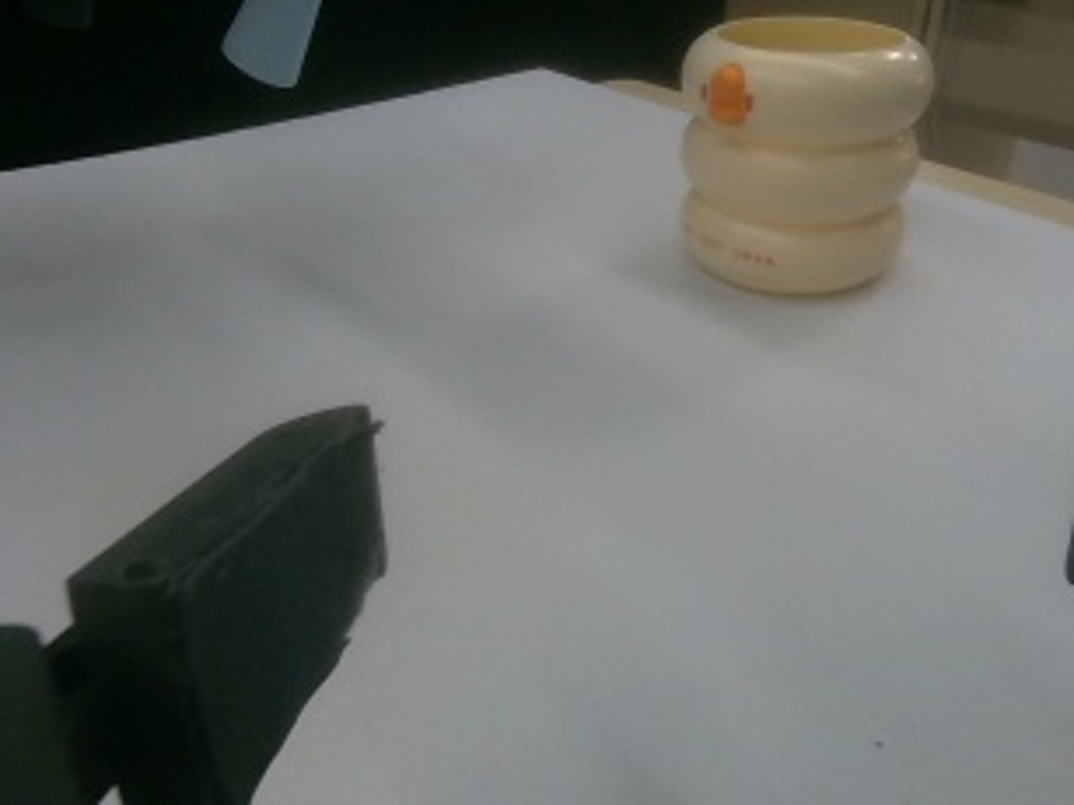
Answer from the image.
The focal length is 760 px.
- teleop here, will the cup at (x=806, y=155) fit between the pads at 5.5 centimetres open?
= No
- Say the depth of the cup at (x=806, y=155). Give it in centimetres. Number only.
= 29.4
